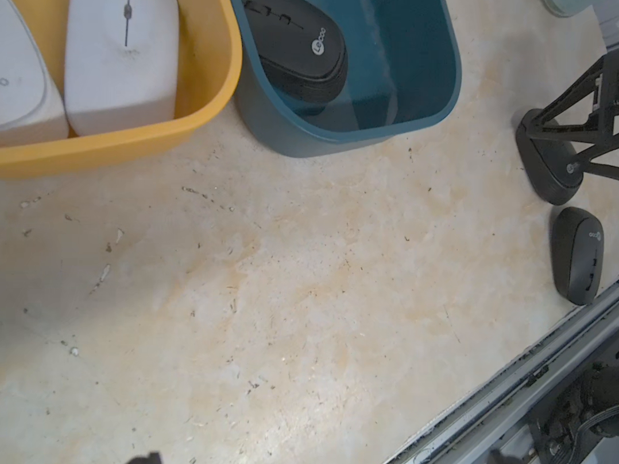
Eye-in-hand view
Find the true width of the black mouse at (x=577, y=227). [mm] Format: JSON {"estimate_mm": 57}
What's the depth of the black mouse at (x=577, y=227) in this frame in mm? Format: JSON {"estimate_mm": 401}
